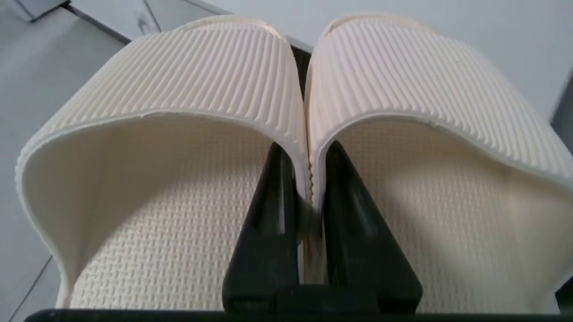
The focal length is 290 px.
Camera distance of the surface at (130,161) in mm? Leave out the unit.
134
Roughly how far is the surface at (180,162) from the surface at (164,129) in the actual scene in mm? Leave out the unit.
17
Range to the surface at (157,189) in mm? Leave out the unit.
133
